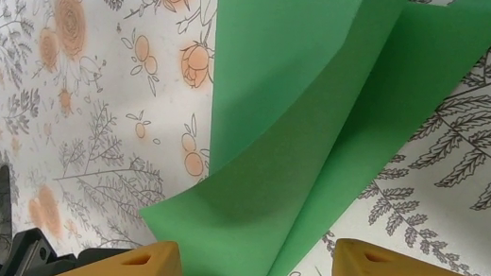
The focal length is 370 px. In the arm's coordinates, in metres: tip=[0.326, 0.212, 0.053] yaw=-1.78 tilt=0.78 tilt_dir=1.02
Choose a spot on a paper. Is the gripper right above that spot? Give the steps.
Paper: pixel (330, 115)
Where the gripper would land: (329, 214)
Offset right in the picture ≈ 0.010 m
Offset up in the picture ≈ 0.036 m
Picture right, in the arm's axes = (cos(yaw), sin(yaw)) = (cos(-1.78), sin(-1.78)) = (-0.208, -0.978)
Picture up, in the arm's axes = (-sin(yaw), cos(yaw)) = (0.978, -0.208)
Move = offset right × picture right + offset up × picture up = 0.010 × (-0.208, -0.978) + 0.036 × (0.978, -0.208) = (0.033, -0.017) m
Goal = tip + move = (0.326, 0.212) + (0.033, -0.017) = (0.359, 0.195) m
Length of the move = √(0.033² + (-0.017)²) = 0.037 m
Lined up (within 0.02 m)? 0.037 ≥ 0.02, so no
